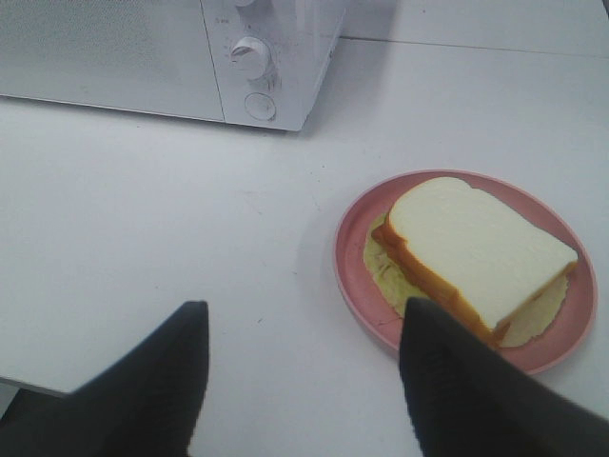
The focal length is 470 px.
Does the robot need to move its hand up or down, as its camera sees things, to point at the knobs at pixel 251,56?
Up.

would 50 centimetres of forward travel leave the gripper short of the knobs at pixel 251,56
Nope.

gripper to the knobs at pixel 251,56: go left or go right?
Left.

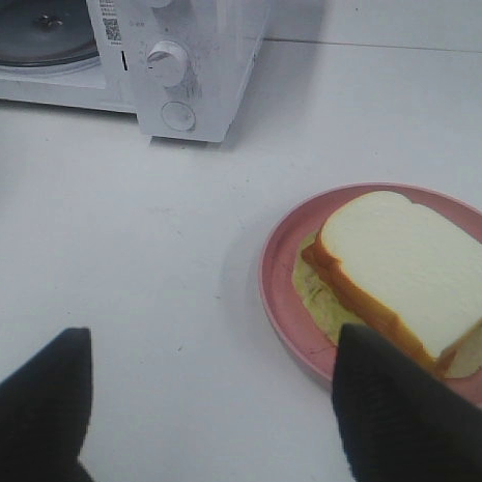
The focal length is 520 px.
would 10 centimetres of forward travel leave the gripper short of the plate at pixel 280,295
Yep.

gripper to the plate at pixel 280,295: go left or go right?
Right.

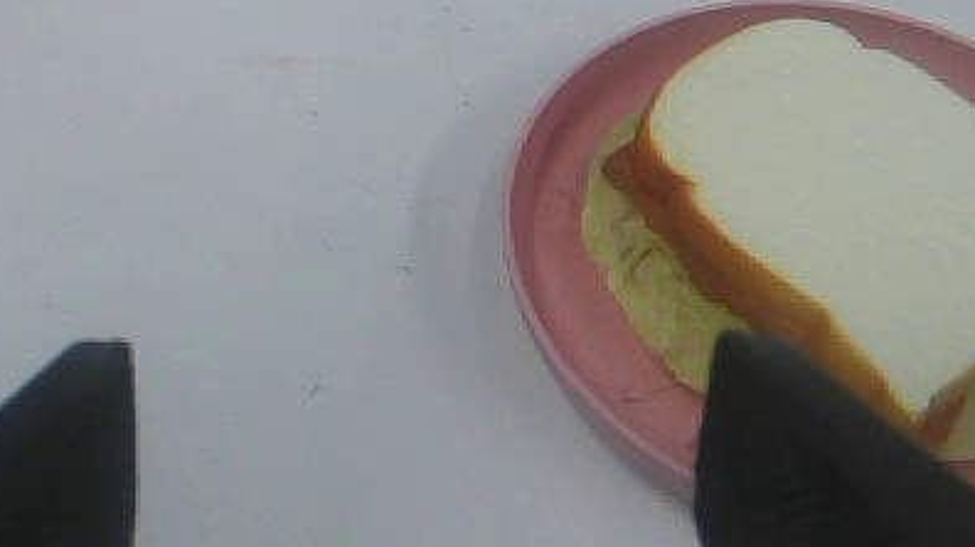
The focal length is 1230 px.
would 50 centimetres of forward travel leave the gripper short of the sandwich at pixel 872,203
Nope.

gripper to the pink plate at pixel 577,277: go left or go right?
Right.

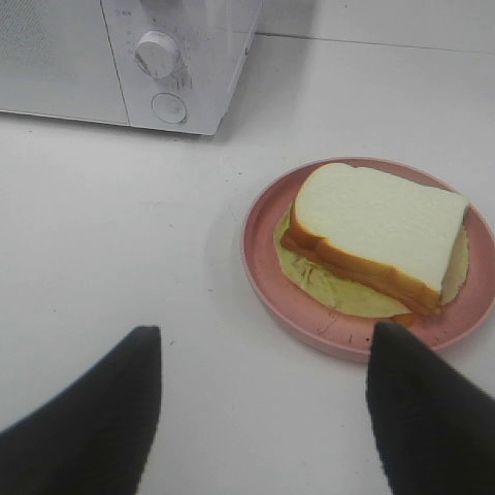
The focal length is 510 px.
would 10 centimetres of forward travel leave the gripper short of the plate at pixel 265,259
Yep.

